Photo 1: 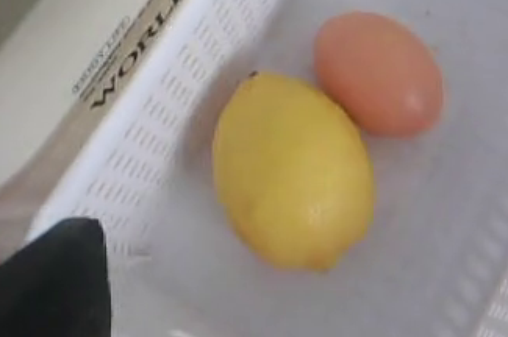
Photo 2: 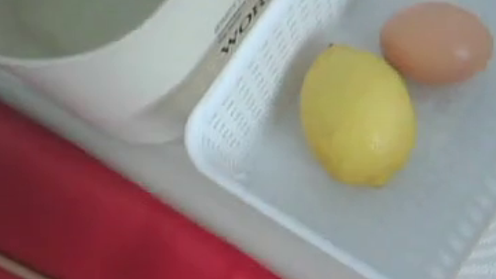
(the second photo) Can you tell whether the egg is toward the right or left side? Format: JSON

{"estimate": "right"}

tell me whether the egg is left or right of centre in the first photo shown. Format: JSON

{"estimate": "right"}

